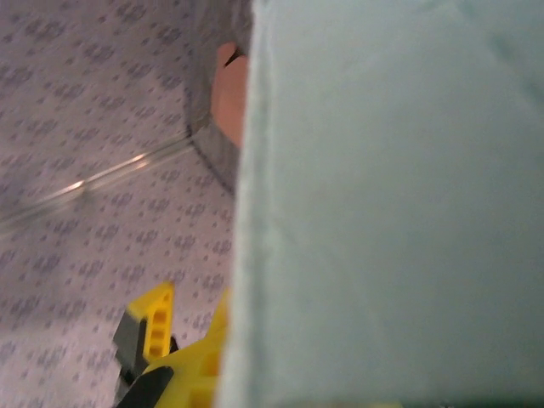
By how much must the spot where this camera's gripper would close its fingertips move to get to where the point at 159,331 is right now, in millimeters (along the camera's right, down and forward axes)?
(-89, 63, 160)

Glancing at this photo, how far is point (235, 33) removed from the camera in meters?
0.509

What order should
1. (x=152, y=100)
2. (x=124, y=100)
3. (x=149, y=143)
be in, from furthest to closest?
(x=149, y=143)
(x=152, y=100)
(x=124, y=100)

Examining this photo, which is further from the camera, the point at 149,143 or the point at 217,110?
the point at 149,143

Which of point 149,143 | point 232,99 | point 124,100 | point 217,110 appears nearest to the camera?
point 232,99

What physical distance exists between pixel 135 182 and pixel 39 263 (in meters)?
0.267

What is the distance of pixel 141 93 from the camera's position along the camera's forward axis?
681 mm

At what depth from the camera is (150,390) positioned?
57 millimetres

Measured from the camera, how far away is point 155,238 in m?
0.766

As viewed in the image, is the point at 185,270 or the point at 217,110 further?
the point at 185,270

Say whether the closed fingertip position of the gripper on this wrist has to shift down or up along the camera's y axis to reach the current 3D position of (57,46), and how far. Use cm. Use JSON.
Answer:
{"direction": "up", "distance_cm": 27.7}

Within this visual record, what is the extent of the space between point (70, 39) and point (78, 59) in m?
0.036

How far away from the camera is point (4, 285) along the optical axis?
654 mm

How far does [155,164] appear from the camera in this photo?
854 millimetres

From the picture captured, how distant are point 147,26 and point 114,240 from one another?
44.8 centimetres

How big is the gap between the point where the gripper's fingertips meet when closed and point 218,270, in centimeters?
69.3

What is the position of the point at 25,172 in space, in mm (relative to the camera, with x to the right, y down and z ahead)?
(-489, -64, 649)

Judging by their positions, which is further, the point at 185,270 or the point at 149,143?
the point at 149,143

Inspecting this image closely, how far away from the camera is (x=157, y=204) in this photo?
0.805m

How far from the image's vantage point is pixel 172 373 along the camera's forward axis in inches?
2.45

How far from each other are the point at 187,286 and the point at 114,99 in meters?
0.414

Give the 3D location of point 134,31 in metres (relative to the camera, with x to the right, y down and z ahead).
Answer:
(-0.236, -0.296, 0.560)

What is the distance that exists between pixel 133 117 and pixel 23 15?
0.283m

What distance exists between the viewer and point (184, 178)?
33.69 inches

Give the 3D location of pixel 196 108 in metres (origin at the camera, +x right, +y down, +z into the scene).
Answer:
(-0.172, -0.216, 0.746)

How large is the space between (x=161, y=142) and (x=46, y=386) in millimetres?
565
